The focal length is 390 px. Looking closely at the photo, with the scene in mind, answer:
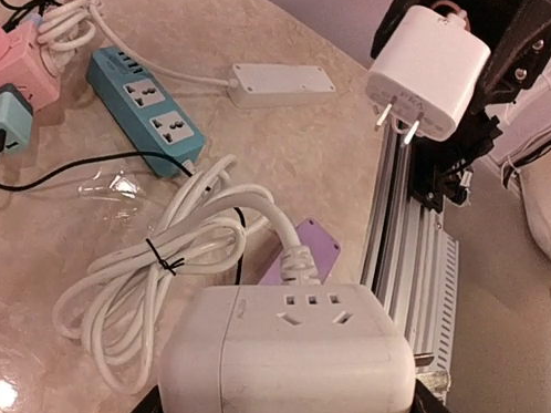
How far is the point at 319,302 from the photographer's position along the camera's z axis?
0.318ft

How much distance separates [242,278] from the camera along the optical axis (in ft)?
1.170

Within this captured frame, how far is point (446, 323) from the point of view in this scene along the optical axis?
0.468 metres

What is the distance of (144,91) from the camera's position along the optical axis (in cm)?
36.4

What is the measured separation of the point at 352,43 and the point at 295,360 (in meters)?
0.753

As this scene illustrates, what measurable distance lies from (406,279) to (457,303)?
106mm

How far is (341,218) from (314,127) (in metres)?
0.135

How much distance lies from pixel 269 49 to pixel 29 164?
0.387 meters

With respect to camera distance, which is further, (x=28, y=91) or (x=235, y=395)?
(x=28, y=91)

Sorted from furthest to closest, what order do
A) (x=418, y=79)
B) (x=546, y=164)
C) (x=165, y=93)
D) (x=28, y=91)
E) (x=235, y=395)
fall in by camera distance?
(x=546, y=164) > (x=165, y=93) > (x=28, y=91) > (x=418, y=79) > (x=235, y=395)

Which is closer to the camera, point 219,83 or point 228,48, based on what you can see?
point 219,83

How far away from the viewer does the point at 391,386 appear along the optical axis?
0.073 meters

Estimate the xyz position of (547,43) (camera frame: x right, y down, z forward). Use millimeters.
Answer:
(138, -83, 154)

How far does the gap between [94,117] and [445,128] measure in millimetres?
335

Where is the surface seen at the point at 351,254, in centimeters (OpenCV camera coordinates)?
(8.7, 5.5, 44.2)

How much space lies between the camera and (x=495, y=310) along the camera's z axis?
0.541 meters

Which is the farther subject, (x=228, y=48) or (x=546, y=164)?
(x=546, y=164)

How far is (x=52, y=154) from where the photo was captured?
31.9cm

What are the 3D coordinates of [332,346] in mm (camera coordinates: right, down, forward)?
(12, 30, 79)

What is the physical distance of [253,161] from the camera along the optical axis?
0.436 m

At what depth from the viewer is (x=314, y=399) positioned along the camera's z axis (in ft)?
0.240

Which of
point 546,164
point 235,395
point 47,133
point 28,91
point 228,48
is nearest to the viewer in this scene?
point 235,395

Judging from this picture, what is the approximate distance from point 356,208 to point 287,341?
0.416 m
